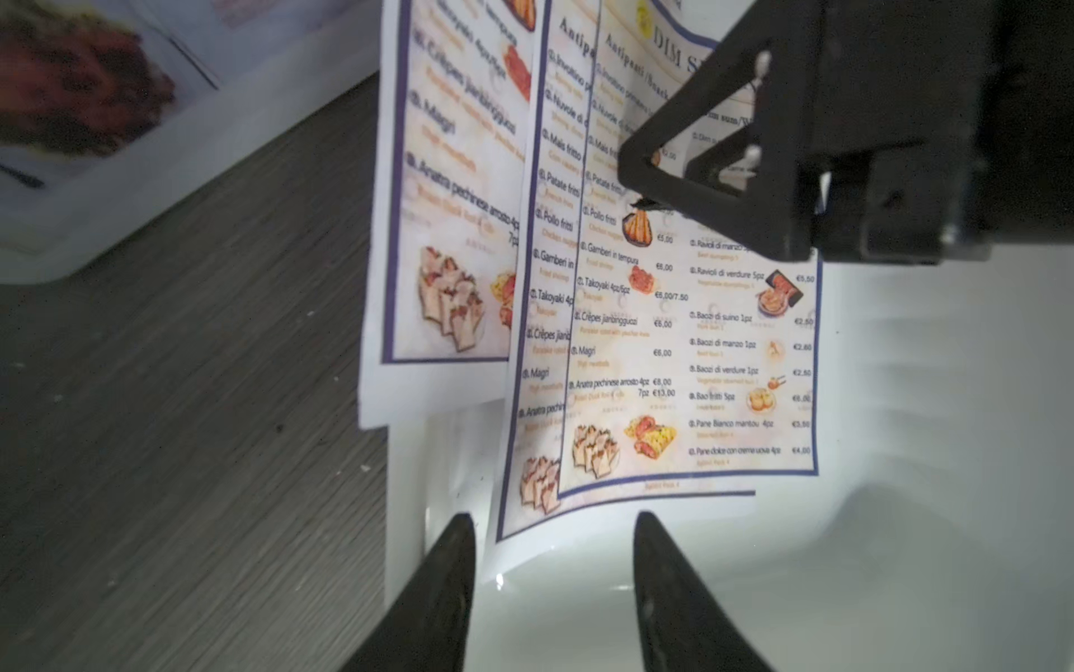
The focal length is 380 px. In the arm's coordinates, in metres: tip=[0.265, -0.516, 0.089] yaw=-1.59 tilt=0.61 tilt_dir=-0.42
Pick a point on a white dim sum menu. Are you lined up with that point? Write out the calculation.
White dim sum menu: at (662, 372)
Going straight down, the gripper lands at: (515, 480)
Error right in the picture ≈ 0.069 m
Error up in the picture ≈ 0.036 m
Picture right, in the arm's axes = (cos(yaw), sin(yaw)) = (cos(-1.59), sin(-1.59)) = (-0.019, -1.000)
Picture up, in the arm's axes = (-sin(yaw), cos(yaw)) = (1.000, -0.019)
Move = error right · picture right + error up · picture up = 0.069 · (-0.019, -1.000) + 0.036 · (1.000, -0.019) = (0.035, -0.070) m
Target = tip + move = (0.265, -0.516) + (0.035, -0.070) = (0.300, -0.586) m
Distance to move = √(0.035² + (-0.070)²) = 0.078 m
Lined up (within 0.02 m)? 0.078 ≥ 0.02, so no
